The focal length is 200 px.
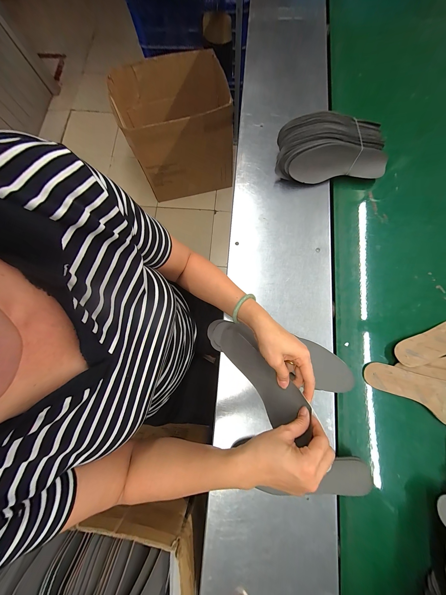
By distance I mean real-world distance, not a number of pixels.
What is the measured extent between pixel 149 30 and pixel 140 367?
5.125 ft

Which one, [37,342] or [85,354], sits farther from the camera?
[85,354]

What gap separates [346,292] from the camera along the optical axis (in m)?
0.49

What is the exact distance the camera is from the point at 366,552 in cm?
38.6

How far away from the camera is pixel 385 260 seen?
49.5cm

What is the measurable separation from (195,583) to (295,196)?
85.6 centimetres

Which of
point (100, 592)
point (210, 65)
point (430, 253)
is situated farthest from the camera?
point (210, 65)

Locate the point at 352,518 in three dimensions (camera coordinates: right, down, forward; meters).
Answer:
(0.262, 0.449, 0.407)

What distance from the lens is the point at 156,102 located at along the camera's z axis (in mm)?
1143

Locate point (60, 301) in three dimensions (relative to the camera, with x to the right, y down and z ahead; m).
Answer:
(-0.146, 0.004, 0.180)

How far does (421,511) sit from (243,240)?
2.170ft

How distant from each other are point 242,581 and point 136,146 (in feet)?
4.93

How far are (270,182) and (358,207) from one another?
9.44 inches

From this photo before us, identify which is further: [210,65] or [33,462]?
[210,65]

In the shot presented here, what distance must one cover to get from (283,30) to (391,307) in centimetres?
94.6

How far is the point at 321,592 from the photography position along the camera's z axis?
35.3cm

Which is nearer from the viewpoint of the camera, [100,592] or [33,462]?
[33,462]

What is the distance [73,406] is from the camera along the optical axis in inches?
7.60

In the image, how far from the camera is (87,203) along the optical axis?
19.7 centimetres

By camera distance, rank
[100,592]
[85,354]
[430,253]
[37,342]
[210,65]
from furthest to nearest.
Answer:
[210,65] → [430,253] → [100,592] → [85,354] → [37,342]

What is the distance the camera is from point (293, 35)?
0.66 metres

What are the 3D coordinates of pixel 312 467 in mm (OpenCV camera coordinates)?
(104, 197, 233)

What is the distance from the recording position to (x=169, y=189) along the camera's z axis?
1281mm
